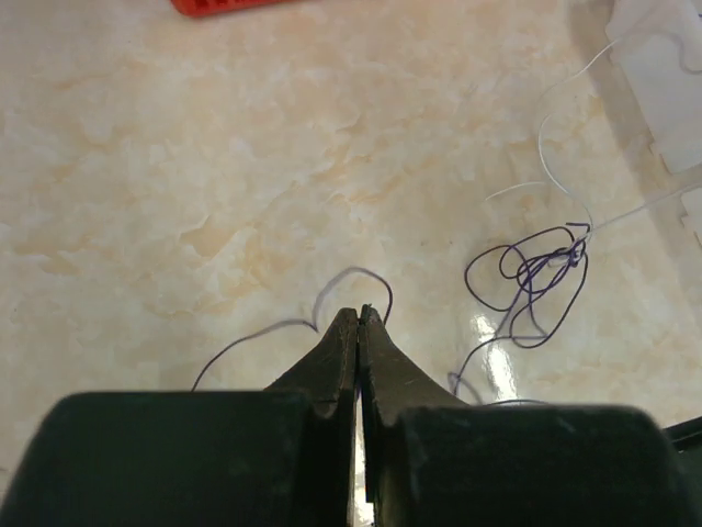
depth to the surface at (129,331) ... 31.9 centimeters
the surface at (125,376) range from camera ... 31.5 centimeters
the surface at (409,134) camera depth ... 35.8 centimeters
